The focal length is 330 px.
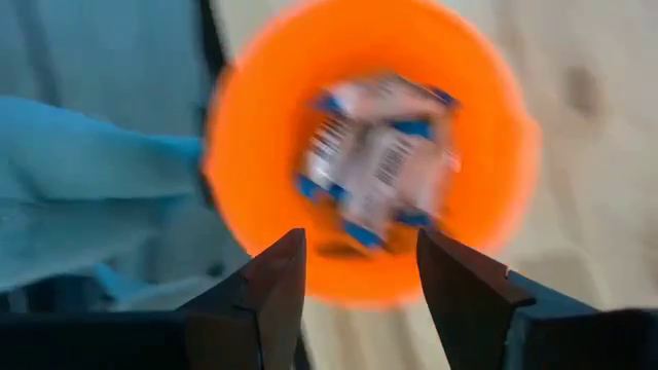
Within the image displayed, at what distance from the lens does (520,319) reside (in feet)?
0.186

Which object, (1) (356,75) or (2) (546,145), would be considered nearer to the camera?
(1) (356,75)

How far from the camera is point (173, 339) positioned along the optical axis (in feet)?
0.114

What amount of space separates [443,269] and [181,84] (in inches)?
47.70

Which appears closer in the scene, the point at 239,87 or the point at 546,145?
the point at 239,87

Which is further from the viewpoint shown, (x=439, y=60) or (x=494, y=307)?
(x=439, y=60)

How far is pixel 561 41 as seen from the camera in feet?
0.728

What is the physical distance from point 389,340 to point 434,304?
8.14 inches

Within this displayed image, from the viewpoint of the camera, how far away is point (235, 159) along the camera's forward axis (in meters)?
0.193

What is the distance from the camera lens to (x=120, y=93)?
3.949 feet

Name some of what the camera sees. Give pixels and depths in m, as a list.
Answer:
- orange basket (257,123): 0.196 m

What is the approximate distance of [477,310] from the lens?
2.76 inches

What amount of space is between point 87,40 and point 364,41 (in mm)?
1515

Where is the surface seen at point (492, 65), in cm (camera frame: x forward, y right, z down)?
(13.6, 6.5, -4.9)

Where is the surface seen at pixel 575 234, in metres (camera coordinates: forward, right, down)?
(0.225, 0.164, 0.034)

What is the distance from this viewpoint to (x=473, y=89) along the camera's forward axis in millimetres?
154

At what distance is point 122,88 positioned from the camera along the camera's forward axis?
119.8cm

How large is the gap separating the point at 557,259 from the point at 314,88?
0.202 meters
